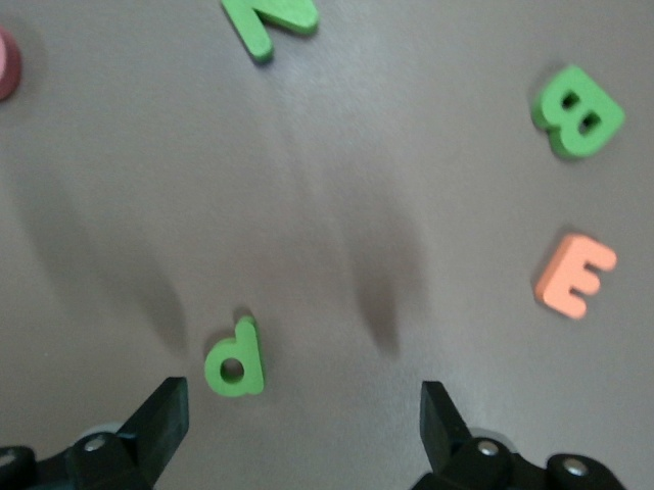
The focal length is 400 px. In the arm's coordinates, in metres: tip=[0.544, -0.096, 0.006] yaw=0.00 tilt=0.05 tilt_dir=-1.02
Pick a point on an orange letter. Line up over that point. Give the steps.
Orange letter: at (566, 275)
Where the gripper would land: (306, 385)
Error right in the picture ≈ 0.110 m
Error up in the picture ≈ 0.048 m
Picture right, in the arm's axes = (cos(yaw), sin(yaw)) = (cos(0.00), sin(0.00)) = (1.000, 0.000)
Picture up, in the arm's axes = (-sin(yaw), cos(yaw)) = (0.000, 1.000)
Move = error right * picture right + error up * picture up = 0.110 * (1.000, 0.000) + 0.048 * (0.000, 1.000) = (0.110, 0.048) m
New position = tip + move = (0.544, -0.096) + (0.110, 0.048) = (0.654, -0.048) m
Length of the move = sqrt(0.110^2 + 0.048^2) = 0.120 m
Lined up before moving (within 0.02 m)? 0.120 >= 0.02, so no
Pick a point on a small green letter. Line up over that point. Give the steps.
Small green letter: at (577, 112)
Where the gripper would land: (306, 385)
Error right in the picture ≈ 0.110 m
Error up in the picture ≈ 0.113 m
Picture right, in the arm's axes = (cos(yaw), sin(yaw)) = (cos(0.00), sin(0.00)) = (1.000, 0.000)
Picture up, in the arm's axes = (-sin(yaw), cos(yaw)) = (0.000, 1.000)
Move = error right * picture right + error up * picture up = 0.110 * (1.000, 0.000) + 0.113 * (0.000, 1.000) = (0.110, 0.113) m
New position = tip + move = (0.544, -0.096) + (0.110, 0.113) = (0.654, 0.017) m
Length of the move = sqrt(0.110^2 + 0.113^2) = 0.158 m
Lined up before moving (within 0.02 m)? 0.158 >= 0.02, so no
